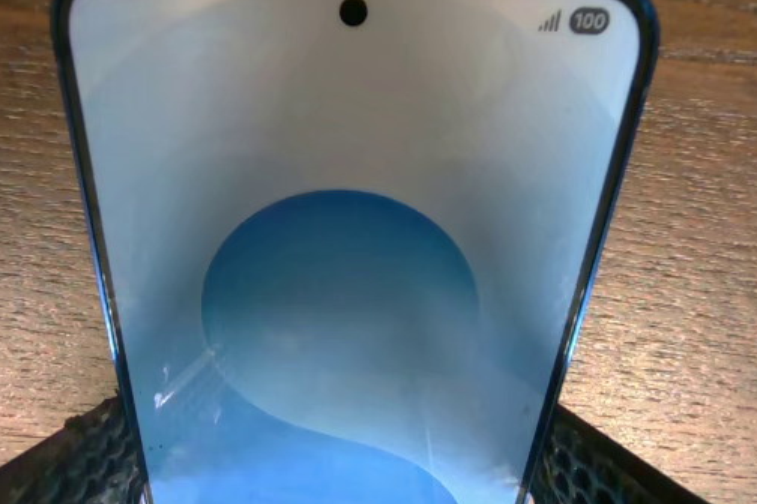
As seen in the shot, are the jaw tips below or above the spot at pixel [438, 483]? Above.
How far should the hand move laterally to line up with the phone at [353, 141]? Right 0.2cm.
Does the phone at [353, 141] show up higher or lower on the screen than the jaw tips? Higher.
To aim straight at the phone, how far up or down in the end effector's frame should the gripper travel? Up 5.7cm.
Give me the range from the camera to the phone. 6.4cm.
